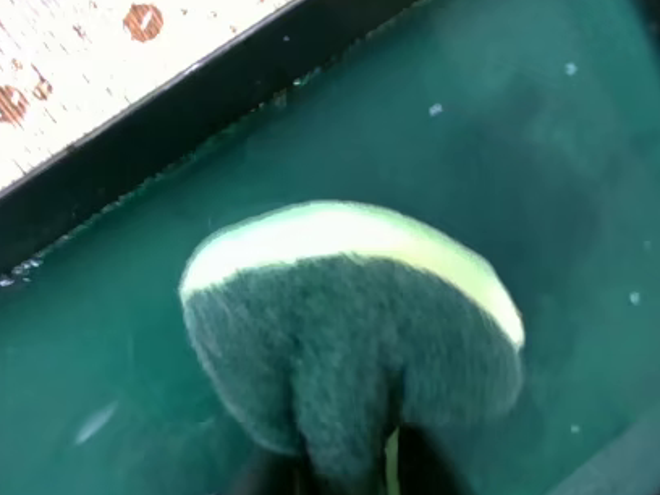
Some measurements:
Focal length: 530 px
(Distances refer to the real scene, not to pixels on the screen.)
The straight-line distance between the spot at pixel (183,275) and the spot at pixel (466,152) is 3.3 inches.
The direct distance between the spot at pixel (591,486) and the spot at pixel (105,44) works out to 7.4 inches.
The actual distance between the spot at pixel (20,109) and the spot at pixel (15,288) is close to 1.7 inches.
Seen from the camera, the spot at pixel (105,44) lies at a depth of 5.1 inches.
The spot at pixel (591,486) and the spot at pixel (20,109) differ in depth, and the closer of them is the spot at pixel (20,109).
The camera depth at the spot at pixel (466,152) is 5.7 inches.
